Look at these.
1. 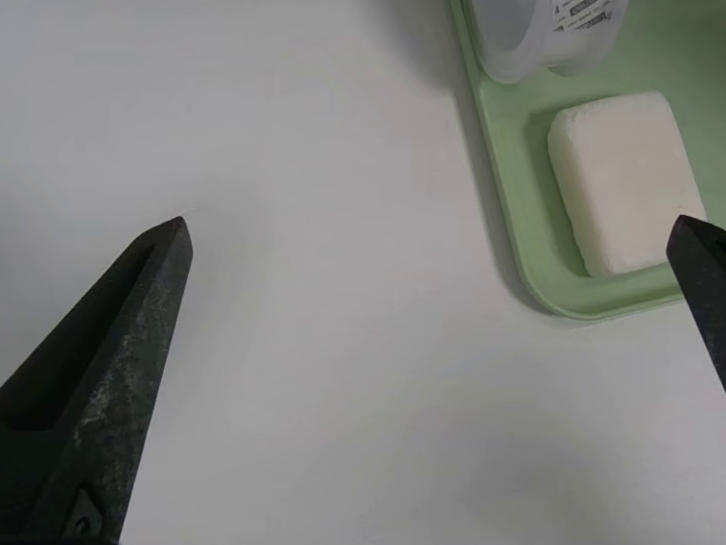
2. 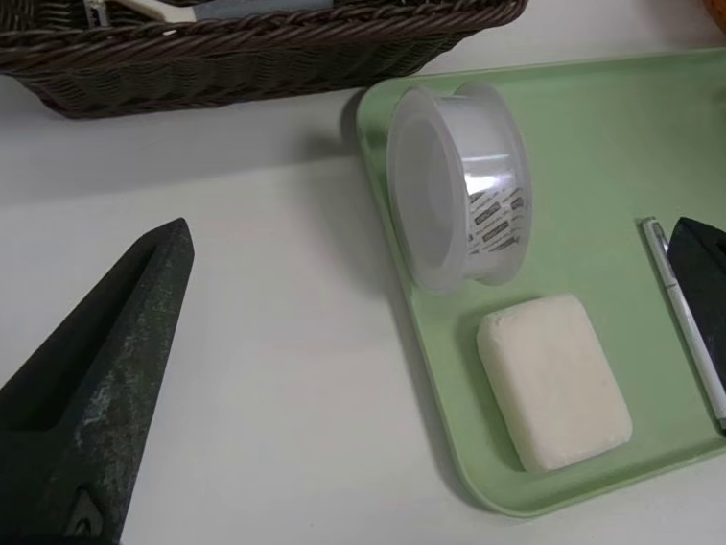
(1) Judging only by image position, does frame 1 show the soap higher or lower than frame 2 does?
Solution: higher
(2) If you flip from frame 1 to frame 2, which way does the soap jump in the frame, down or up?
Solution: down
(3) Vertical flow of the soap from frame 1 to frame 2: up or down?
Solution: down
